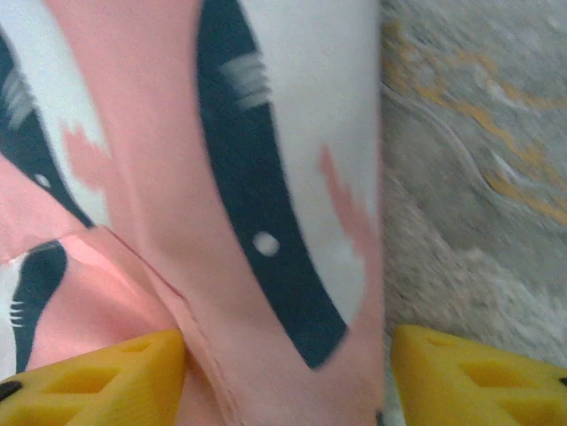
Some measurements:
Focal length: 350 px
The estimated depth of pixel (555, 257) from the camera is 8.3cm.
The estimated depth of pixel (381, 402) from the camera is 9.4cm.
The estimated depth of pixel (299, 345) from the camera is 9.1cm.
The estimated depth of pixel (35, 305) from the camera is 10.9cm.
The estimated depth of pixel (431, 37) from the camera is 9.2cm.
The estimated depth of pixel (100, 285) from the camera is 10.3cm.
